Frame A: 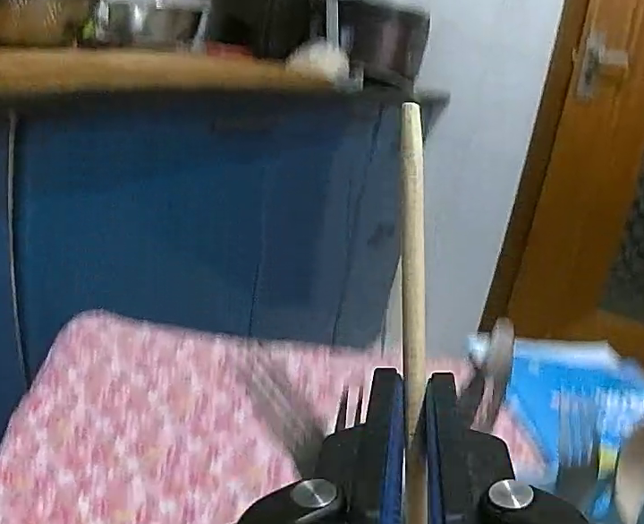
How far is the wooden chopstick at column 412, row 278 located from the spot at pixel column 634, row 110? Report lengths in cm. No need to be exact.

134 centimetres

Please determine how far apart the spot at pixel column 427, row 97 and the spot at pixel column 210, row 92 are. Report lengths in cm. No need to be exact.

87 centimetres

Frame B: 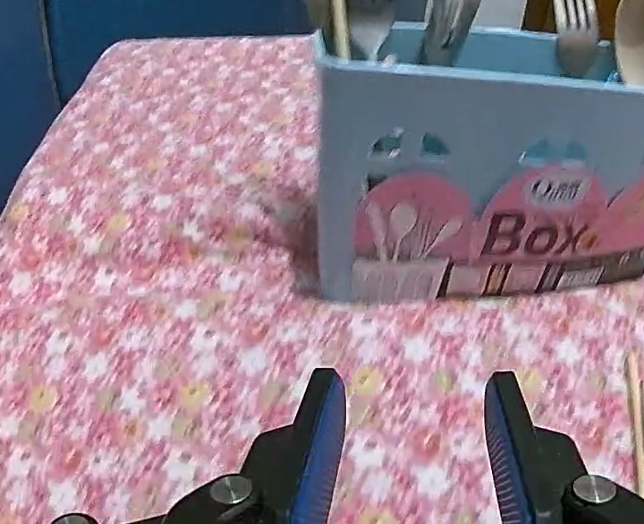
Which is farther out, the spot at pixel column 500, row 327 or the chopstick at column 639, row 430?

the spot at pixel column 500, row 327

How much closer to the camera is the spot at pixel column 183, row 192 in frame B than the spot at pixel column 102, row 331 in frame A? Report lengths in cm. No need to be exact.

16 centimetres

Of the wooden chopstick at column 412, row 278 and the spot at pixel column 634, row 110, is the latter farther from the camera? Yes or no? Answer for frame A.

yes

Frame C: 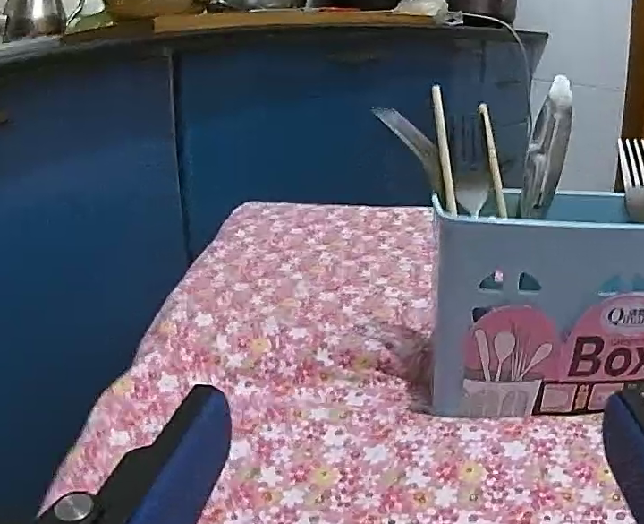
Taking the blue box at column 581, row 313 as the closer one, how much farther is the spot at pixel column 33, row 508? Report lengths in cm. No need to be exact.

32 centimetres

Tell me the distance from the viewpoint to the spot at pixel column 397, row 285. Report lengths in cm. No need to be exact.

43 centimetres

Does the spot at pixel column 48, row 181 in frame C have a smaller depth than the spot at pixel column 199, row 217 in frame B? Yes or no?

no

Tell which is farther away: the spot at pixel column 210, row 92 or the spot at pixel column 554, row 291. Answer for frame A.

the spot at pixel column 554, row 291

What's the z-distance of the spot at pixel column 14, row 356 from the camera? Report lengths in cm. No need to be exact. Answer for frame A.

53 centimetres

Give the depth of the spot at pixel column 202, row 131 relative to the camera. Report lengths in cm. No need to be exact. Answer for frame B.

37 centimetres

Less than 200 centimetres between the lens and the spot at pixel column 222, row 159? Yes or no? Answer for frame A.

yes

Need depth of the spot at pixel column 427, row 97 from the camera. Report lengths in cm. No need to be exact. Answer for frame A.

141 centimetres

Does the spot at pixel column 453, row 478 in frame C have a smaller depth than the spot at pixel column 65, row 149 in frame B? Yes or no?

yes

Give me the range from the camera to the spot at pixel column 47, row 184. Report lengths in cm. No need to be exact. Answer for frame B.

31 centimetres

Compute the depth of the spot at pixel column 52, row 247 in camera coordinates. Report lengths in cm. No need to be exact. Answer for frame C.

54 centimetres

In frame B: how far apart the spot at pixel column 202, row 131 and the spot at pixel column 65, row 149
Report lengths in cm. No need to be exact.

10 centimetres

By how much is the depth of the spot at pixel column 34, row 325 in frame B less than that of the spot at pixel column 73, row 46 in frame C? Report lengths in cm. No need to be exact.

23 centimetres

